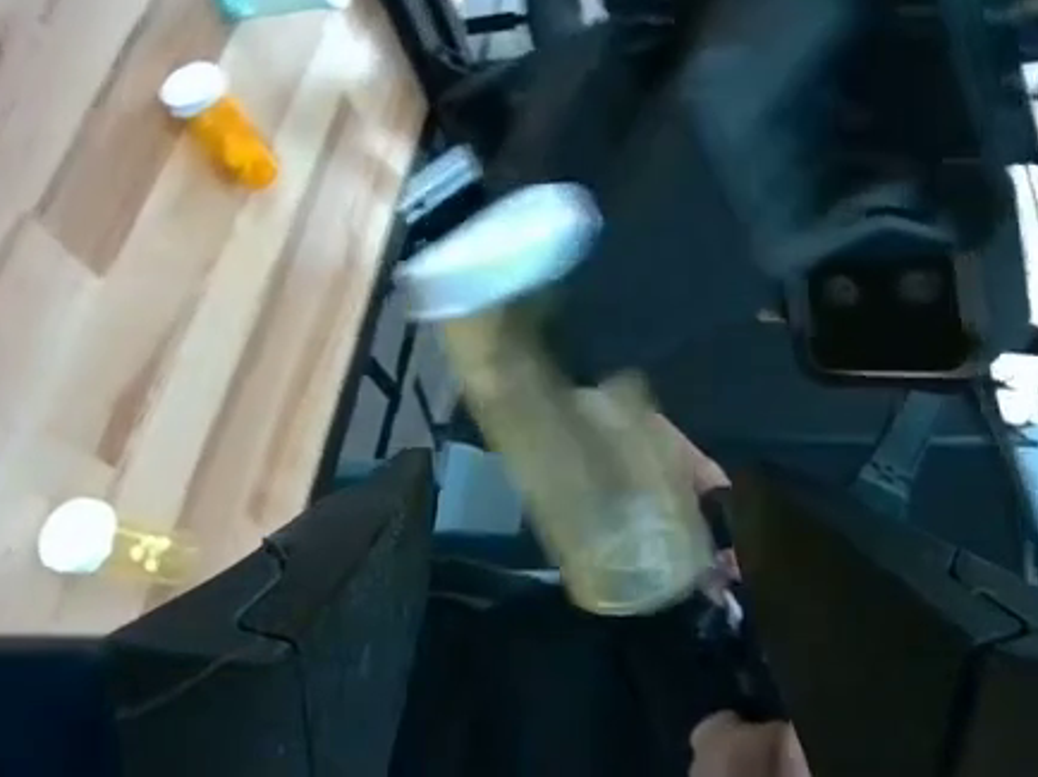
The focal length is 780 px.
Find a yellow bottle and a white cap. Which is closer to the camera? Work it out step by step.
Yellow bottle: pixel (199, 103), depth ≈ 33.9 cm
White cap: pixel (517, 247), depth ≈ 10.3 cm
Depths: 10.3 < 33.9
Closer: white cap
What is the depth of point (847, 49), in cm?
13.5
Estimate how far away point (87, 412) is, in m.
0.304
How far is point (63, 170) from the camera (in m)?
0.293
